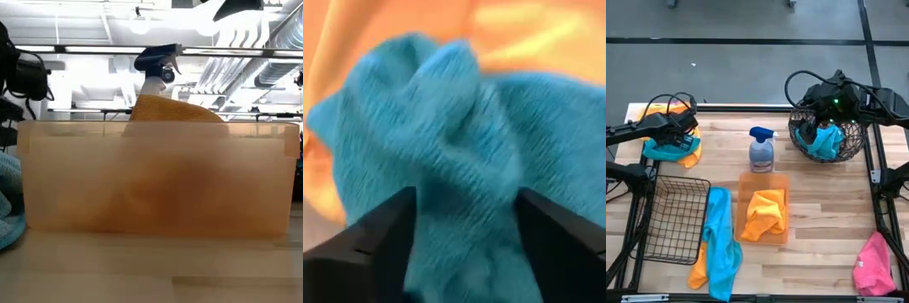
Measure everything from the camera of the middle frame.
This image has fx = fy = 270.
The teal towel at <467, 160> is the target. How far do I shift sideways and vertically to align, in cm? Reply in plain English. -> Shift it 0.1 cm left and 1.6 cm up.
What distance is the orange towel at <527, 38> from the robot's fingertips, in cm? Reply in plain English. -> Estimated at 10.9 cm.
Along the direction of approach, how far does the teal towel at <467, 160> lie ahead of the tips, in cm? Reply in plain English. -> Roughly 0.5 cm ahead of the tips.
